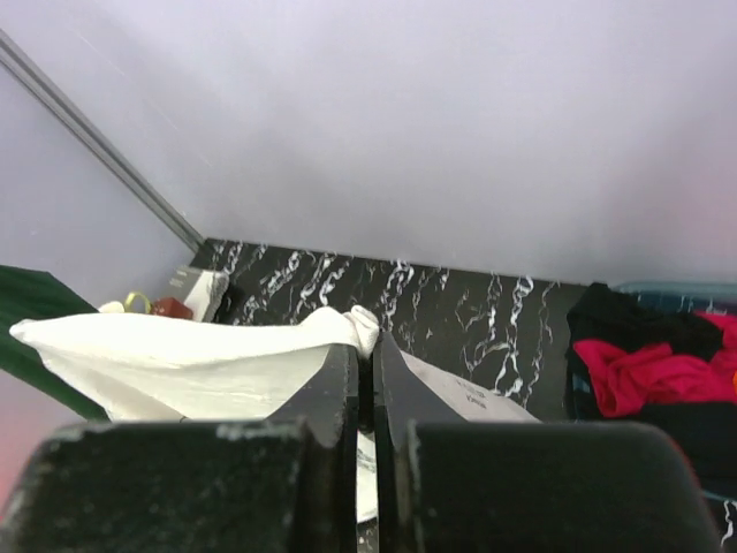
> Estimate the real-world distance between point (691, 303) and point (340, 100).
approx. 20.5 inches
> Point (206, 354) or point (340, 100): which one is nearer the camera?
point (206, 354)
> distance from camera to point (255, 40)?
approx. 20.6 inches
